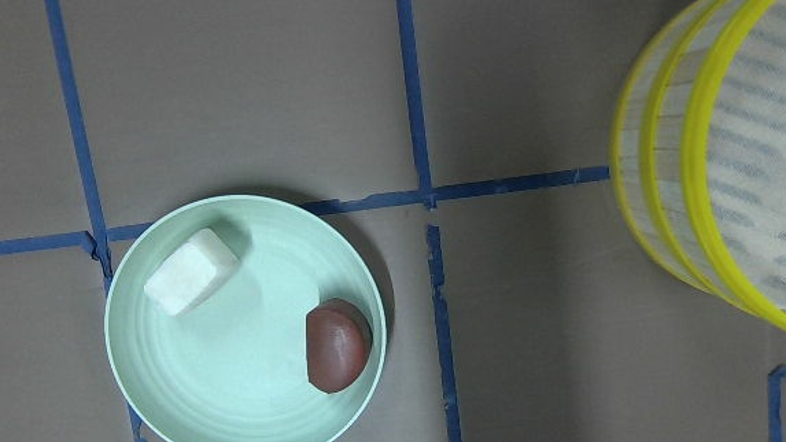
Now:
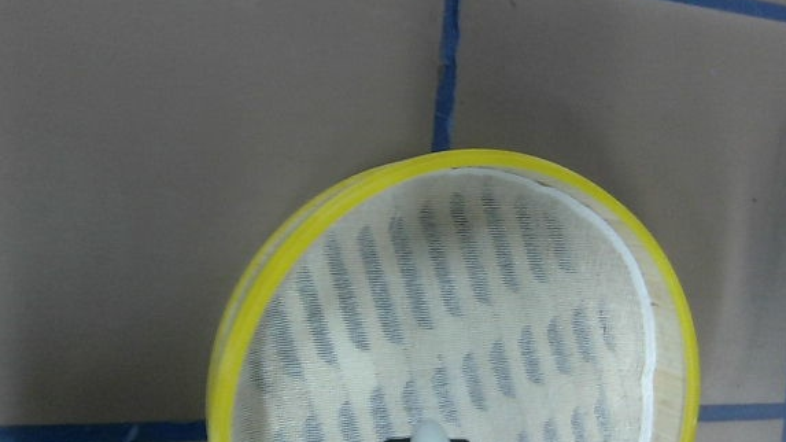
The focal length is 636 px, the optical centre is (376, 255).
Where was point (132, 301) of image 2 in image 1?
[565, 89]
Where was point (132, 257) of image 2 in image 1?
[561, 60]
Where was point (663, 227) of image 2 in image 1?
out of view
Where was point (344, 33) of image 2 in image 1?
out of view
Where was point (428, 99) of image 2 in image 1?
out of view
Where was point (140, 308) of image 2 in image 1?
[570, 93]
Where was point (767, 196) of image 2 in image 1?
out of view
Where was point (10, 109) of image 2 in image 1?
out of view
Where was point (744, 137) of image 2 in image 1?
out of view
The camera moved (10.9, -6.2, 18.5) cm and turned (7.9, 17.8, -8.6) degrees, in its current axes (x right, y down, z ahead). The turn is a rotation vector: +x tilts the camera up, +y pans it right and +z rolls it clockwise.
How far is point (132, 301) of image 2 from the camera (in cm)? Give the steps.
Same point in image 1: (565, 89)
Lens distortion: small
Corrected for the turn = (565, 89) rotated by (-7.9, -17.8, 8.6) degrees = (375, 199)
Parallax in x = 375 − 132 = 243 px
Pixels from centre = 375 − 376 = -1 px
Depth = (focal length × move right − pixels from centre × move ahead) ÷ parallax = (636 × 10.9 − (-1) × 18.5) ÷ 243 = (6932.4 − (-18.5)) ÷ 243 = 6950.9 ÷ 243 = 28.6 cm
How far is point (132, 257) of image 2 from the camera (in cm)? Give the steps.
Same point in image 1: (561, 60)
Lens distortion: small
Corrected for the turn = (561, 60) rotated by (-7.9, -17.8, 8.6) degrees = (375, 172)
Parallax in x = 375 − 132 = 243 px
Pixels from centre = 375 − 376 = -1 px
Depth = (focal length × move right − pixels from centre × move ahead) ÷ parallax = (636 × 10.9 − (-1) × 18.5) ÷ 243 = (6932.4 − (-18.5)) ÷ 243 = 6950.9 ÷ 243 = 28.6 cm
